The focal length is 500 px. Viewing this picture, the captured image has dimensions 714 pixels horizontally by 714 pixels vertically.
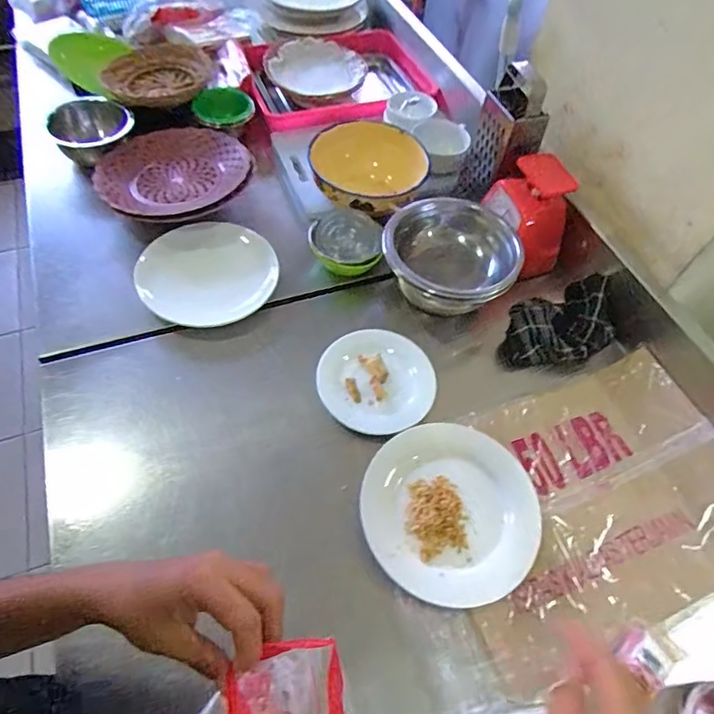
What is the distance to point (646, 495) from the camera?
1.934 feet

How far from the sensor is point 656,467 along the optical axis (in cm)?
60.4

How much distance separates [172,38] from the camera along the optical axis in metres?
0.965

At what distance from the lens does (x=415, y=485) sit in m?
0.582

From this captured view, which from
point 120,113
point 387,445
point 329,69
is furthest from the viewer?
point 329,69

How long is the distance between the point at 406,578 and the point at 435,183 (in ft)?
2.094

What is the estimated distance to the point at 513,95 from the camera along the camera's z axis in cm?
75.8

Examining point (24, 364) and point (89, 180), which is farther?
point (24, 364)

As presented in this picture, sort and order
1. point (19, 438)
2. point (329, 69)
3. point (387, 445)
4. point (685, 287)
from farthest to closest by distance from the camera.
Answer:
point (19, 438), point (329, 69), point (685, 287), point (387, 445)

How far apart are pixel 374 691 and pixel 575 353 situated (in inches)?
18.90

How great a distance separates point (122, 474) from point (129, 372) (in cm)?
13.3

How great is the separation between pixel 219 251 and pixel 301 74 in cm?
53.1

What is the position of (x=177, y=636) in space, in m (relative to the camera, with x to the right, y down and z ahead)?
(-0.107, 0.167, 0.299)

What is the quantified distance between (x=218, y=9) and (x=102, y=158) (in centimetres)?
43.4

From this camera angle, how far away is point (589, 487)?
0.603 m

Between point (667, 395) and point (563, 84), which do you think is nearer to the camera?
point (667, 395)

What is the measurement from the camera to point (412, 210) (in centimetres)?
72.8

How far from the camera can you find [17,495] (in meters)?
1.453

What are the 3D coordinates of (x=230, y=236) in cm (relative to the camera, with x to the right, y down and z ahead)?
(-18.6, -17.7, 73.6)

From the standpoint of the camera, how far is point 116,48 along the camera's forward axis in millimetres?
954

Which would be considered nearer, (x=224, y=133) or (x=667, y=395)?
(x=667, y=395)

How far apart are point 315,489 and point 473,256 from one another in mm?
395

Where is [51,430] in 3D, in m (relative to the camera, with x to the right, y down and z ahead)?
(-0.370, 0.090, 0.608)
